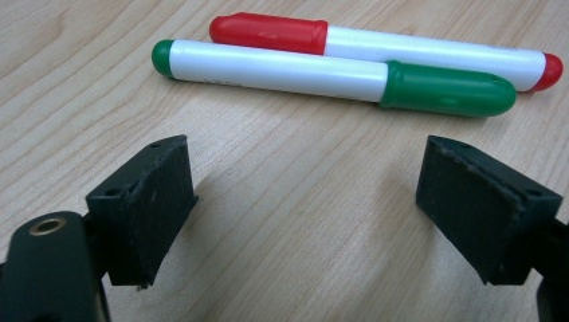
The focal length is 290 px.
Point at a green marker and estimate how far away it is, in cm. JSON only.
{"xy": [464, 93], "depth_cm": 10.2}
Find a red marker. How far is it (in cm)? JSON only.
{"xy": [530, 67], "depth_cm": 10.7}
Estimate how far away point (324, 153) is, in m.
0.108
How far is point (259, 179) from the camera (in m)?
0.103
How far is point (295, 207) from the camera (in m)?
0.099
